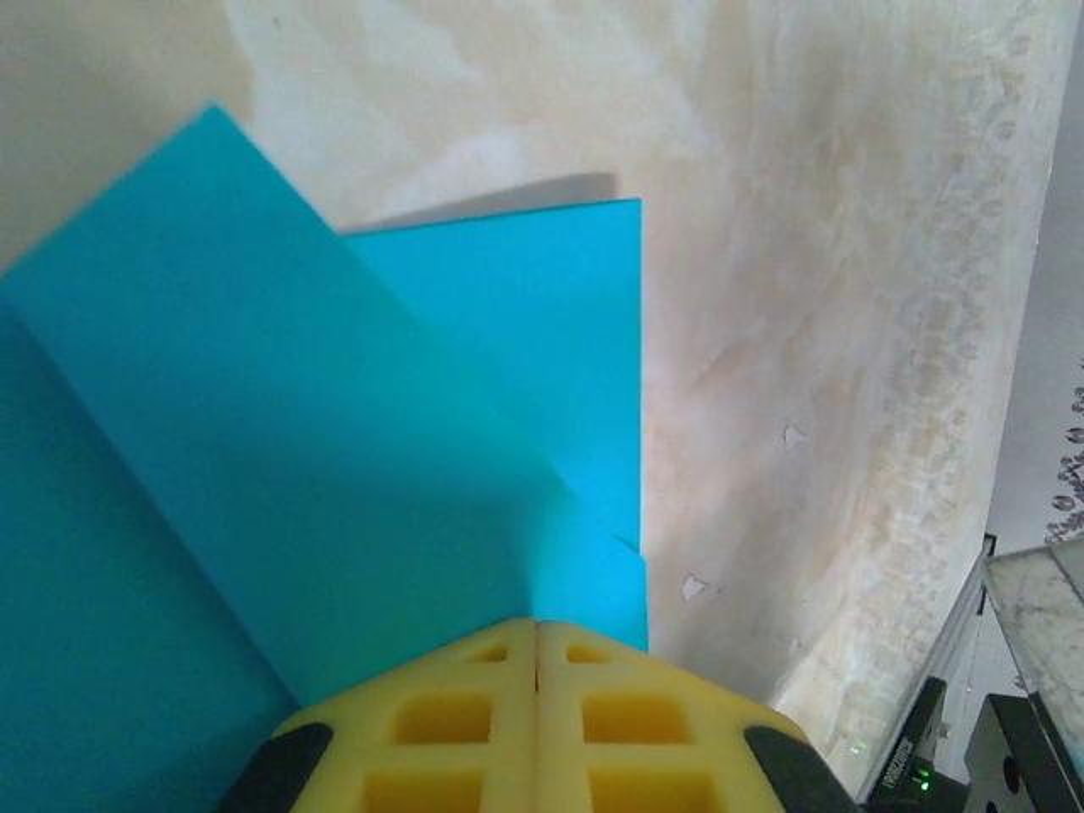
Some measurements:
Q: How much jaw opening does the teal-blue paper at (344,481) require, in inches? Tell me briefly.
A: Looks like 1.2 in.
Q: Work out how far the teal paper at (532,292) is from the teal-blue paper at (344,481). Report lengths in inches. Tell me briefly.
A: 1.2 in
